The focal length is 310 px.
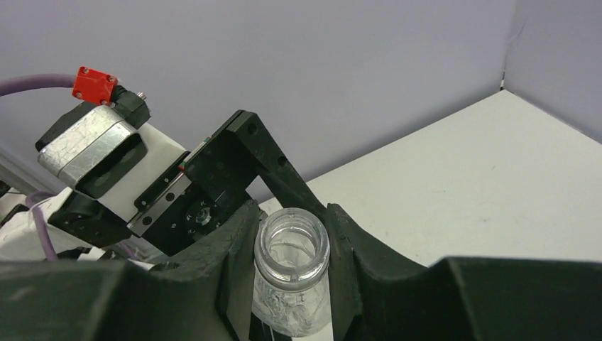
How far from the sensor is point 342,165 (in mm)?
795

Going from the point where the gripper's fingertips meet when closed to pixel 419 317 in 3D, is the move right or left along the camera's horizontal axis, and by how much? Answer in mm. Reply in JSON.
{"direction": "right", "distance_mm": 21}

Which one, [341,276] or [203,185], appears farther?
[203,185]

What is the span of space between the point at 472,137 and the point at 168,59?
663mm

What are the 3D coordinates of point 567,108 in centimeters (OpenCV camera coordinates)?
(56.5, -13.0, 63.9)

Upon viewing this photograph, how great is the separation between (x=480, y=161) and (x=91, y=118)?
0.709 metres

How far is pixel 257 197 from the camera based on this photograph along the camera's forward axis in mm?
786

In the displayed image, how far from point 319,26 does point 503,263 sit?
23.27 inches

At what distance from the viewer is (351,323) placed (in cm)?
7.8

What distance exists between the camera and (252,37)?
21.11 inches

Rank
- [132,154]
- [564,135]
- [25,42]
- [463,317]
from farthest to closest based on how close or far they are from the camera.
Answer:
[564,135] → [25,42] → [132,154] → [463,317]

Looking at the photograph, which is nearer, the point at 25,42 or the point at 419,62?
the point at 25,42

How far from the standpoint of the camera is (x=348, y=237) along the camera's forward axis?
0.098 meters

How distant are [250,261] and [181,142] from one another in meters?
0.563

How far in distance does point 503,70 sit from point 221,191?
32.42 inches

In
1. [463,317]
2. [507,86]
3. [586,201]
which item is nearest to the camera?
[463,317]

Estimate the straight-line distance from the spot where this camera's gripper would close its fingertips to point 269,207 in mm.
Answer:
634

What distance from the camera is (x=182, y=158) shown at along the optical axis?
8.04 inches

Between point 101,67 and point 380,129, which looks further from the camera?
point 380,129

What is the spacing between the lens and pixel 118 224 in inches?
7.77

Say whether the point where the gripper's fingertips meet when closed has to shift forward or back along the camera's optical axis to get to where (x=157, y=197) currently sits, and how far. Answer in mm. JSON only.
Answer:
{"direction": "forward", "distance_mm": 48}

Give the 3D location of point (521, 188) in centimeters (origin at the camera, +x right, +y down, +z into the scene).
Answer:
(43.2, 3.6, 59.2)

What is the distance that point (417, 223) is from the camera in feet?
2.017

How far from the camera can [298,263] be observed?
0.129 m

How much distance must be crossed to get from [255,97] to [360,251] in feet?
1.830

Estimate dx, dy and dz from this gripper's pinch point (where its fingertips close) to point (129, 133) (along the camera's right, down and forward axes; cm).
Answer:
(-8.8, -3.8, 1.6)

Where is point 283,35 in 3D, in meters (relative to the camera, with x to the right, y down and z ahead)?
(-0.027, -0.241, 0.551)
